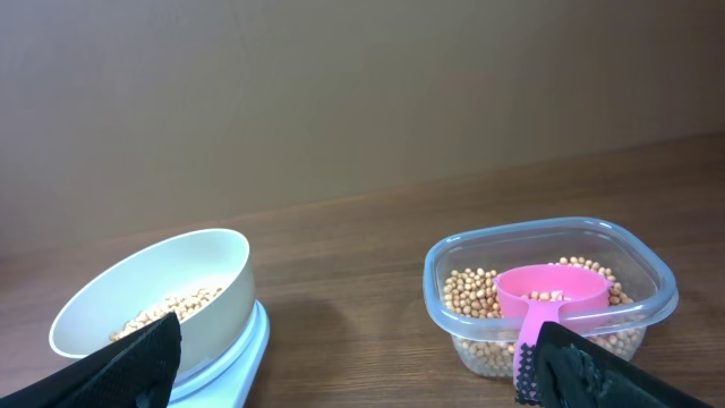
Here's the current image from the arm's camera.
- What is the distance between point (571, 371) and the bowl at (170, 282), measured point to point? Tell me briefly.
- Estimated: 40.3 cm.
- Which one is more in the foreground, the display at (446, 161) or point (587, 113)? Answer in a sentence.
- I can't spot any display.
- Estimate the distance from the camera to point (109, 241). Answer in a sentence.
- Point (109, 241) sits about 72.7 cm away.
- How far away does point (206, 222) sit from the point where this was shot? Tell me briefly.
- Looks like 69.4 cm.
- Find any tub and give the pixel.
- (454, 297)
